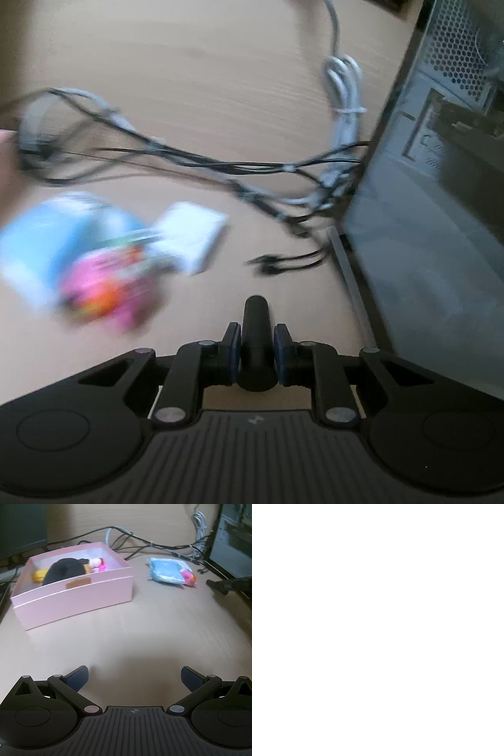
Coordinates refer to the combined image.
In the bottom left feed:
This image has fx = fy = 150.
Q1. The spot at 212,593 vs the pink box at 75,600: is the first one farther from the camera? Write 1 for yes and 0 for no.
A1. 1

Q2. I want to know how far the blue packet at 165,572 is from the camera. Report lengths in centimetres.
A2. 28.4 cm

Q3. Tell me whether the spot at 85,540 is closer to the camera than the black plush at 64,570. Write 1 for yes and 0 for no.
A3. 0

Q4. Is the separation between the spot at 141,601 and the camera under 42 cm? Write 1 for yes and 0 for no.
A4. 1

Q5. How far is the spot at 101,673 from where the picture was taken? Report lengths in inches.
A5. 6.6 in

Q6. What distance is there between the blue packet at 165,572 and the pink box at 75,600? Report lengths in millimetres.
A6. 193 mm

